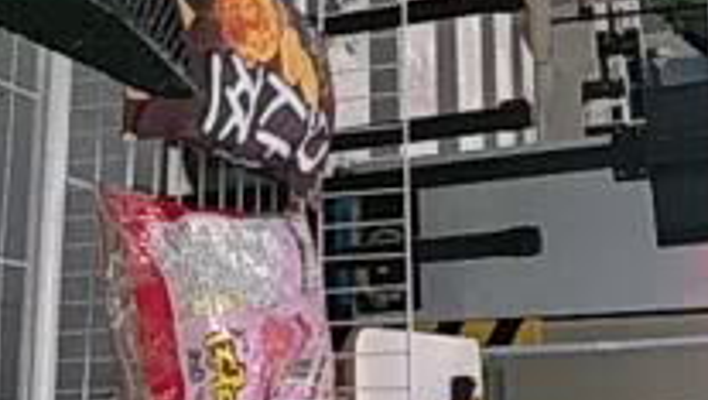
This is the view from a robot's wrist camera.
| lens-to-point [179, 124] distance | 46.2cm |
| camera range to point [224, 135] | 46.3cm |
| point [620, 391] depth (from camera) | 199.4cm |
| point [289, 343] distance to camera | 47.0cm |
